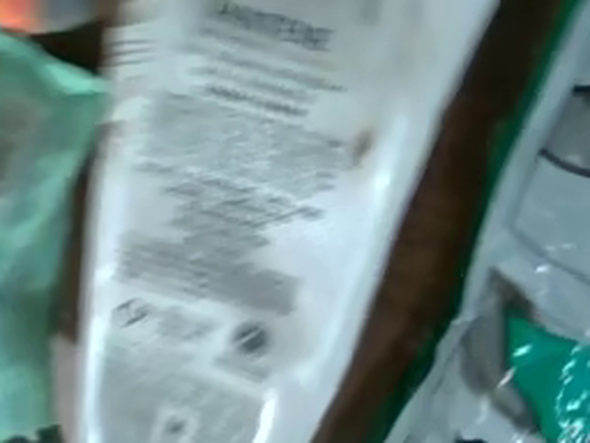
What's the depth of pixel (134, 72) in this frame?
approximately 142 mm

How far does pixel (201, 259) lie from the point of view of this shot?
approximately 150 mm

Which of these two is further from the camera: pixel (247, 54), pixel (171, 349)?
pixel (171, 349)

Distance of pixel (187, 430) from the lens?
approximately 165 mm

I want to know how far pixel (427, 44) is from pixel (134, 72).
approximately 55 mm

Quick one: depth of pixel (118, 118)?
approximately 147 mm

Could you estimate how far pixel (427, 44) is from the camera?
approximately 128 mm

